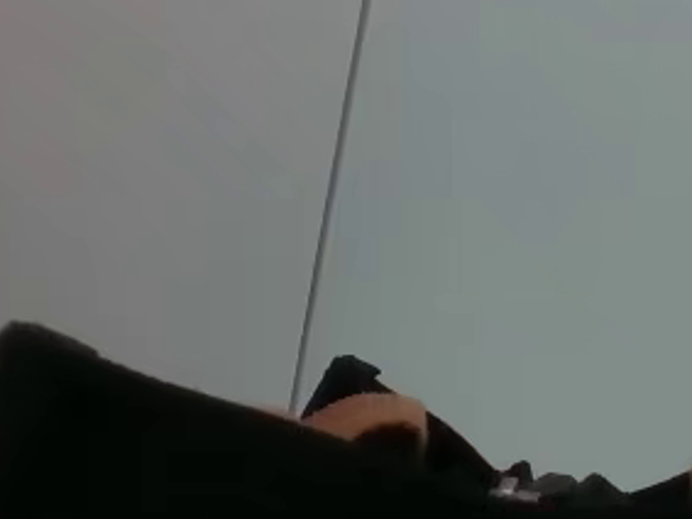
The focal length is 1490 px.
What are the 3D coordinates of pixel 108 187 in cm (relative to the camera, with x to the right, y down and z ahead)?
(-8.1, -2.5, 52.1)

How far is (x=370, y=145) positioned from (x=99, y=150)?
13.6 cm

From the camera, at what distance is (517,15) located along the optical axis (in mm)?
675

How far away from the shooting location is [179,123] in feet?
1.77

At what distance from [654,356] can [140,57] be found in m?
0.39

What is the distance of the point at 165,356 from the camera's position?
1.808 ft

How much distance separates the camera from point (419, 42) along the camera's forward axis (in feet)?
2.06

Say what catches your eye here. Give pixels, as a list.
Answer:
- glint (514, 490)

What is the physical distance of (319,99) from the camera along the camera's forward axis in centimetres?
58.9

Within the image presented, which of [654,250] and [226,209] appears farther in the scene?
[654,250]

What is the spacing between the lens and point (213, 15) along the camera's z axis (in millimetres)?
545

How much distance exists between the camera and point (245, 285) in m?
0.57

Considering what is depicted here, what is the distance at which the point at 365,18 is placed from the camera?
603mm

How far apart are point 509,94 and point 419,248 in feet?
0.29

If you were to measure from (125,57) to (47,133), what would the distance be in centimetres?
4.0

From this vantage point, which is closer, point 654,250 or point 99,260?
point 99,260

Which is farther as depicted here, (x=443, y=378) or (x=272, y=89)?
(x=443, y=378)

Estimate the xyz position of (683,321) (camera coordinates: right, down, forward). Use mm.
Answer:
(190, 35, 829)
